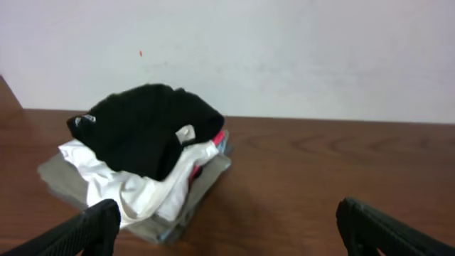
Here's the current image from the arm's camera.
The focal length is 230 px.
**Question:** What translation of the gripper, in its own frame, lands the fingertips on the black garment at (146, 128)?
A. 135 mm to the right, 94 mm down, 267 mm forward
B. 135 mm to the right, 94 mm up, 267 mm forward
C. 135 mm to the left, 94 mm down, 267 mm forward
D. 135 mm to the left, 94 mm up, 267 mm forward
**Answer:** C

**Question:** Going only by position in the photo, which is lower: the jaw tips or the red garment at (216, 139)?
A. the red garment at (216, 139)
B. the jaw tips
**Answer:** B

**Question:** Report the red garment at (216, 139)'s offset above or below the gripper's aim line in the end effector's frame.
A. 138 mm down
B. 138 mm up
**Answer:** A

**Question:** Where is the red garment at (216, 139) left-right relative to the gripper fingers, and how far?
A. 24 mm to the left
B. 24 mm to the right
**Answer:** A

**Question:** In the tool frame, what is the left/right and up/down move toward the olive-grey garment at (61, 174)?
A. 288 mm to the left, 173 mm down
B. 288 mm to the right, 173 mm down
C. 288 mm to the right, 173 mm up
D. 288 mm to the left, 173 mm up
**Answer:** A

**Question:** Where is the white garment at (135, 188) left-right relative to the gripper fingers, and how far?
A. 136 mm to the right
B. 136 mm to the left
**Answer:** B

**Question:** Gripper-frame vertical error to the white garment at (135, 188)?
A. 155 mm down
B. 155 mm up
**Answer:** A

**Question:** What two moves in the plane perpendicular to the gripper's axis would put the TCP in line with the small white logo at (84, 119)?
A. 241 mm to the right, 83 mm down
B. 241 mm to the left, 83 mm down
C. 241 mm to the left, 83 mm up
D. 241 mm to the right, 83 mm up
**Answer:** B

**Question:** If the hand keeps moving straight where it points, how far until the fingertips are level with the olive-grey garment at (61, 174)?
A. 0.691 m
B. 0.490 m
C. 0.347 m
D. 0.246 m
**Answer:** D

